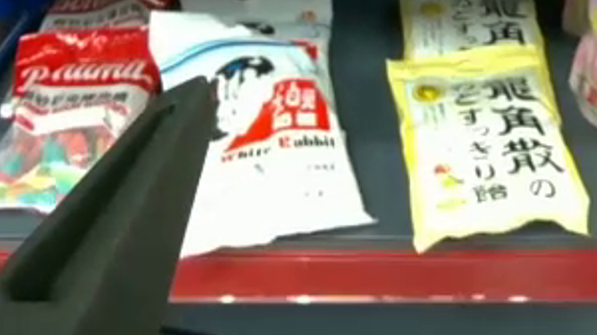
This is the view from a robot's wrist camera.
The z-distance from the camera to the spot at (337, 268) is 45.2 cm.
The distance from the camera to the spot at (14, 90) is 56.4 cm.
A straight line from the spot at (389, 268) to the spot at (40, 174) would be 25.8 cm long.
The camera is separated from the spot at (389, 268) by 44.7 cm.
